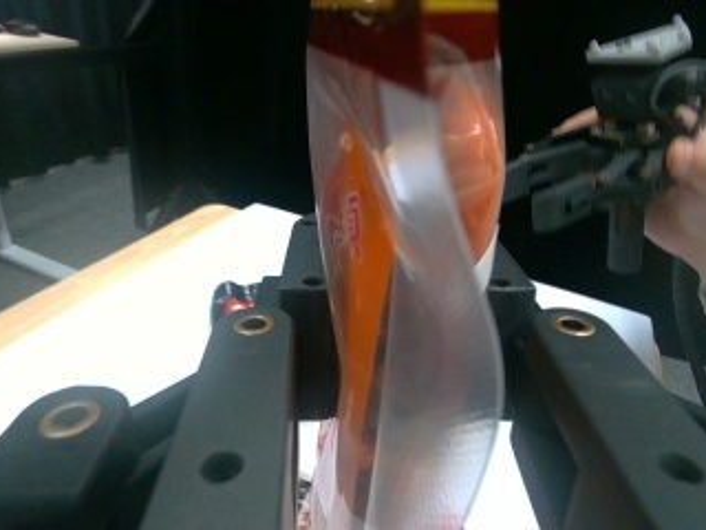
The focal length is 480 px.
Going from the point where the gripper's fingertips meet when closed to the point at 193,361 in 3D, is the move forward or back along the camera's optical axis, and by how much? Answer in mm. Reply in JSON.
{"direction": "forward", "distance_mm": 293}

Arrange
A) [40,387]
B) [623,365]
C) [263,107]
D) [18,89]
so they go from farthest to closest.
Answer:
[18,89] → [263,107] → [40,387] → [623,365]

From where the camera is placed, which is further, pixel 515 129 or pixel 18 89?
pixel 18 89

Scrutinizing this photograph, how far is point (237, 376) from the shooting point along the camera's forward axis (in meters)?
0.065

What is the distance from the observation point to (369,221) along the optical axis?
0.243 ft

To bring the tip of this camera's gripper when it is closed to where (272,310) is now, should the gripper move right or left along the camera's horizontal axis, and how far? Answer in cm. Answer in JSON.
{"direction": "left", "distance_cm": 1.8}

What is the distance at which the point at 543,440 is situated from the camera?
2.90 inches

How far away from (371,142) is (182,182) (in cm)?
155.9

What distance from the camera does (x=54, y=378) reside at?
14.51 inches

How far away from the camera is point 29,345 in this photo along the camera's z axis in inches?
15.61

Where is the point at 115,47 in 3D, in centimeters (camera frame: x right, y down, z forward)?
(-61.1, -56.0, 122.7)

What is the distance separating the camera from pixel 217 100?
1413 millimetres

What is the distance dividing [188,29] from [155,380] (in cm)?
122.1

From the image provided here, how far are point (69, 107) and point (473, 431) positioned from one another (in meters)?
2.644

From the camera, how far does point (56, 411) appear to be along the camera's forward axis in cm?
6.1

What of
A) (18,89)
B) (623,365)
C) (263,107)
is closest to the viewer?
(623,365)

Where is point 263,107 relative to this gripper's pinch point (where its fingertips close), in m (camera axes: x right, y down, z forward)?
(-0.262, -0.450, 1.271)

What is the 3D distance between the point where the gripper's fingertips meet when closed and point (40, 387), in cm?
36.1

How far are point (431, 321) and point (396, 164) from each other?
0.92 inches

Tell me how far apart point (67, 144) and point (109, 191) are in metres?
0.347

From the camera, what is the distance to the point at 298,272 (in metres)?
0.088

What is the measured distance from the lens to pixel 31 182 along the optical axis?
2.204 metres

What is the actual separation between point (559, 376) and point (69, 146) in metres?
2.689

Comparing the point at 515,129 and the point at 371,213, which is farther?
the point at 515,129

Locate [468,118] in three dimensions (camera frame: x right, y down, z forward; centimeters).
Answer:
(1.7, -2.1, 6.9)

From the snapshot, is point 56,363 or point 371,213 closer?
point 371,213

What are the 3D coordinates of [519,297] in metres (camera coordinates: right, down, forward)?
(0.028, 0.005, 0.082)
